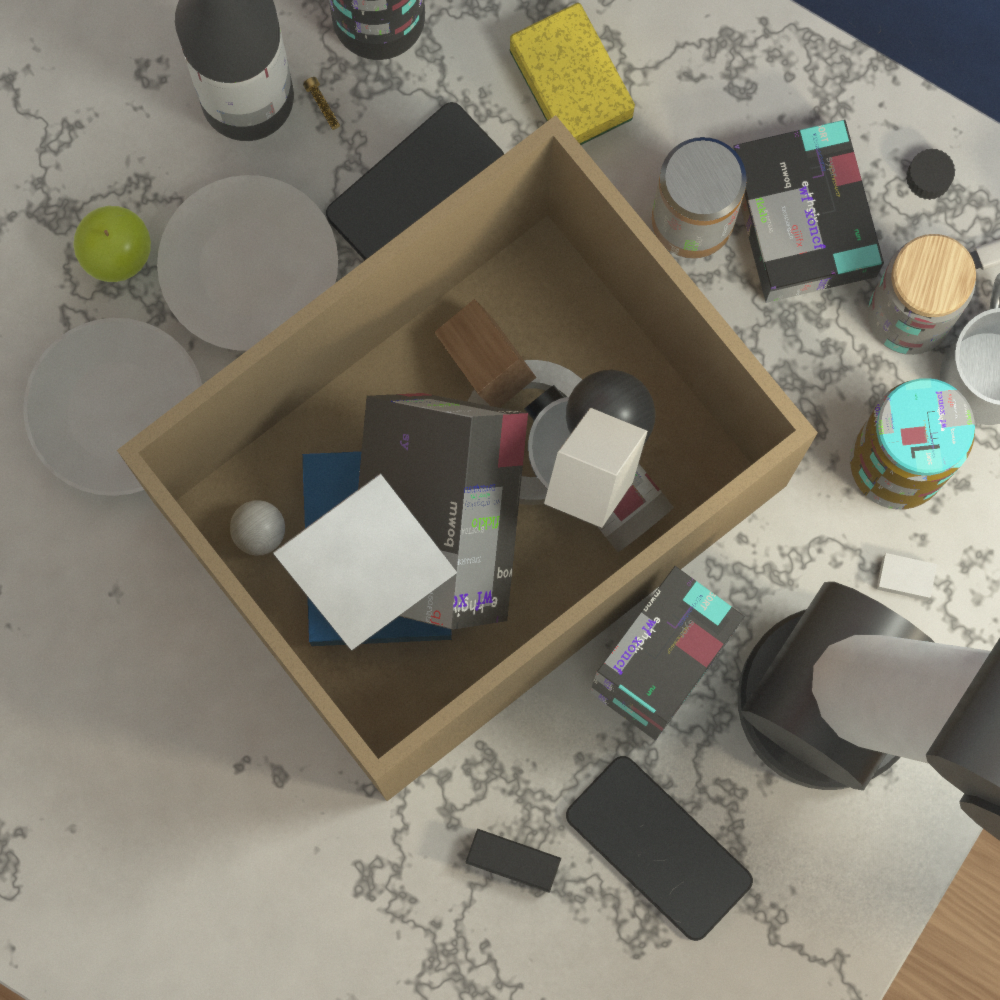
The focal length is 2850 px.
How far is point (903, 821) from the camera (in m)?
2.208
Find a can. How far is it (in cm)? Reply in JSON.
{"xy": [698, 197], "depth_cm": 216.5}
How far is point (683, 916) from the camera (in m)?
2.187
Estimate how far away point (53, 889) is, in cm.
219.7
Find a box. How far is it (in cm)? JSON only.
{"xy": [595, 467], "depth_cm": 202.6}
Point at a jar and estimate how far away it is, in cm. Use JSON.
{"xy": [922, 294], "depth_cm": 213.9}
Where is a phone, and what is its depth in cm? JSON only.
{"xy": [659, 848], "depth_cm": 219.5}
